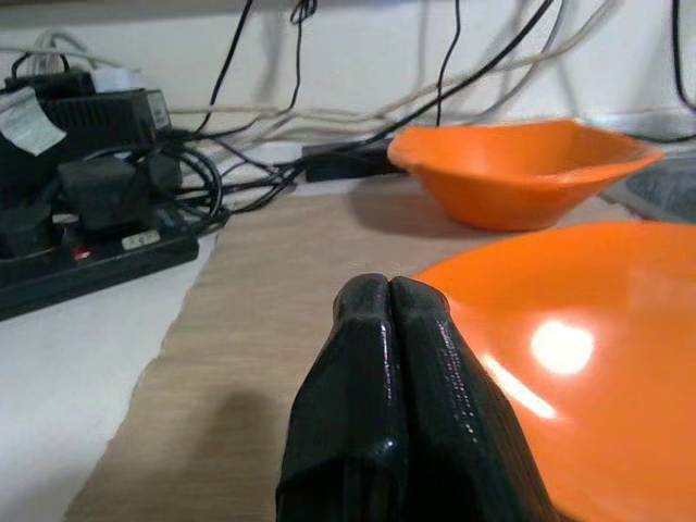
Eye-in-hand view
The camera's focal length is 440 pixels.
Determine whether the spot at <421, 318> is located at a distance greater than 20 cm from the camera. No.
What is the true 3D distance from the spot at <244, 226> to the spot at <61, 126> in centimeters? 20.7 cm.
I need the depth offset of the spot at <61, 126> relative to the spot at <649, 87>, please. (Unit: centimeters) -13.8 cm.
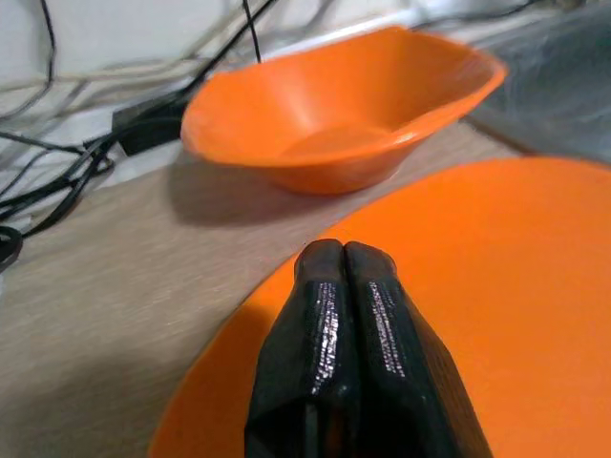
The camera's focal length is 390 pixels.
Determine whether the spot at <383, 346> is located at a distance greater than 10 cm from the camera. No.
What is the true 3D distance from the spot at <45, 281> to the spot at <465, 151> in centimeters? 28.6 cm.
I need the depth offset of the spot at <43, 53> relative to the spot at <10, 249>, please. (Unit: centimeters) 9.3 cm.
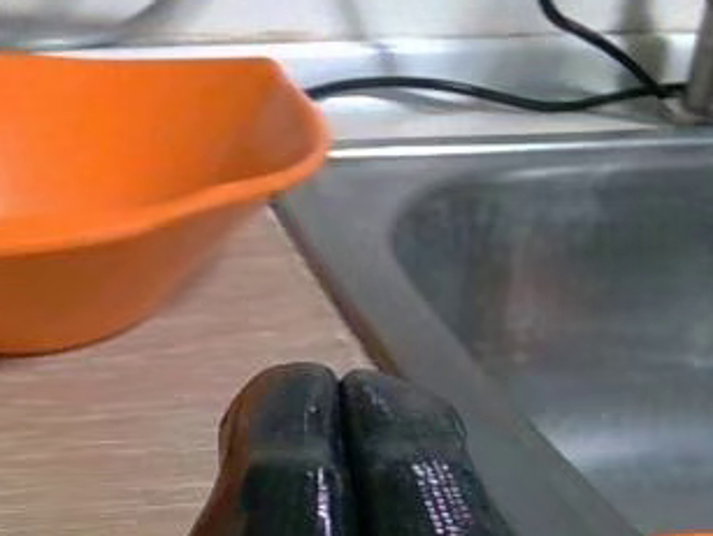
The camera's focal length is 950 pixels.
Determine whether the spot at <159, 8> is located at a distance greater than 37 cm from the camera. Yes.
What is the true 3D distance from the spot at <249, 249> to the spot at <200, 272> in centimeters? 2.6 cm.
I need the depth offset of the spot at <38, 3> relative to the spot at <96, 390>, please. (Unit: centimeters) 22.3 cm.
